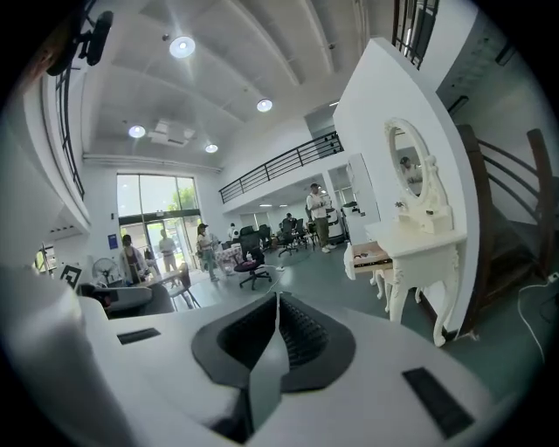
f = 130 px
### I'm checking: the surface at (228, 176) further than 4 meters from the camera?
yep

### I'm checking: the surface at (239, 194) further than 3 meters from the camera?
yep

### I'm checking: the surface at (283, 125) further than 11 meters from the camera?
nope

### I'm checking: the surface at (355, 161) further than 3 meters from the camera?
nope

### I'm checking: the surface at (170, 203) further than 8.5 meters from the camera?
nope

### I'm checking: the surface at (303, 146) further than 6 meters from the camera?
nope

